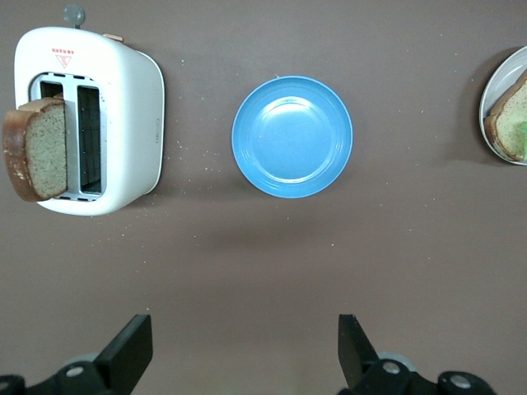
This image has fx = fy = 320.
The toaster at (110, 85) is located 0.329 meters from the end effector's fingertips.
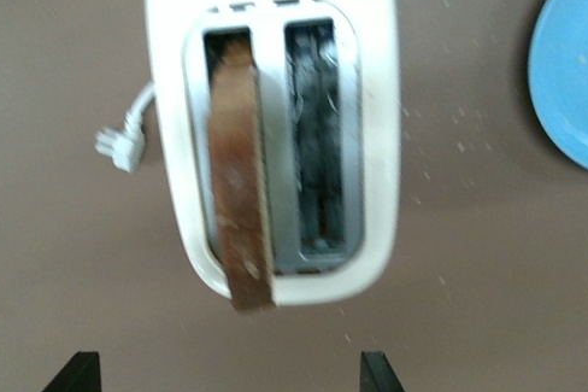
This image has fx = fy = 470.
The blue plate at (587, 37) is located 0.368 meters from the end effector's fingertips.
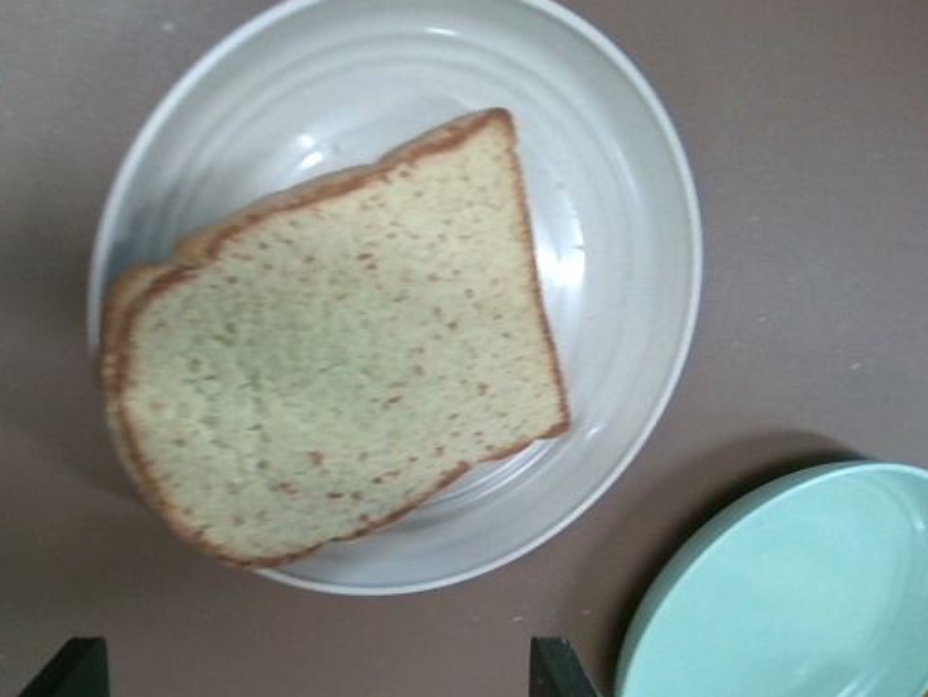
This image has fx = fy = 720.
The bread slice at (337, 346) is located 0.090 meters from the end effector's fingertips.
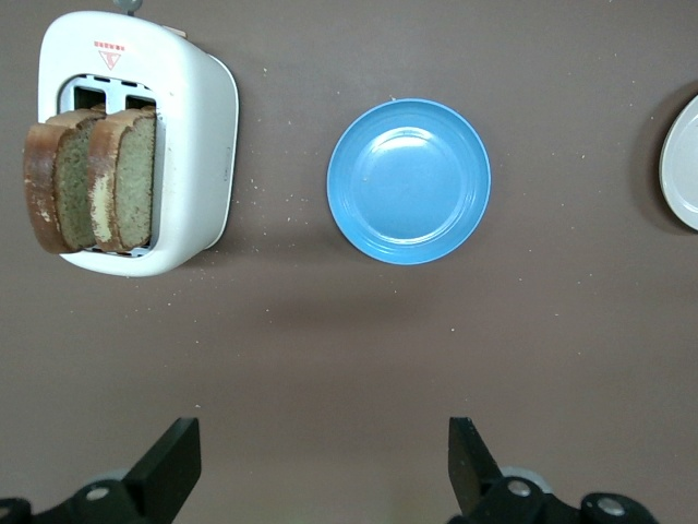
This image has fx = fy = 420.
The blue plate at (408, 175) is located 0.410 meters from the end effector's fingertips.
